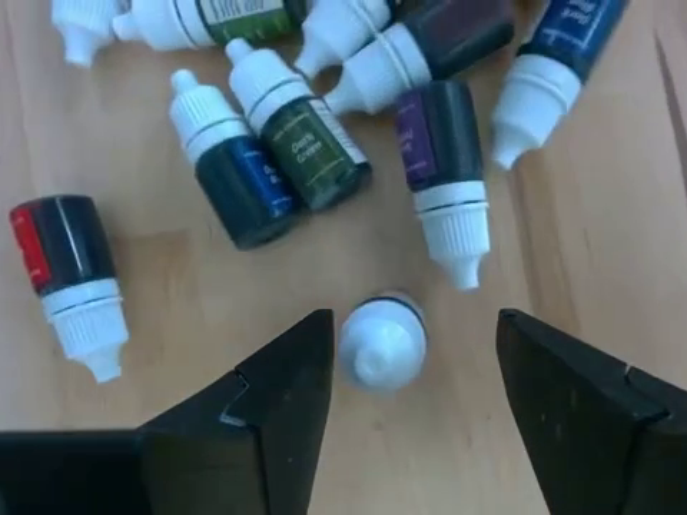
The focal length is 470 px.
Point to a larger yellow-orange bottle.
not visible
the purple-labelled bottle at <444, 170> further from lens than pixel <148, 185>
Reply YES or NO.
NO
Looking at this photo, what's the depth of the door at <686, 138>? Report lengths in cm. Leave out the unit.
not found
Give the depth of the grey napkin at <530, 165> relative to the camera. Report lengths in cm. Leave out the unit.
no grey napkin visible
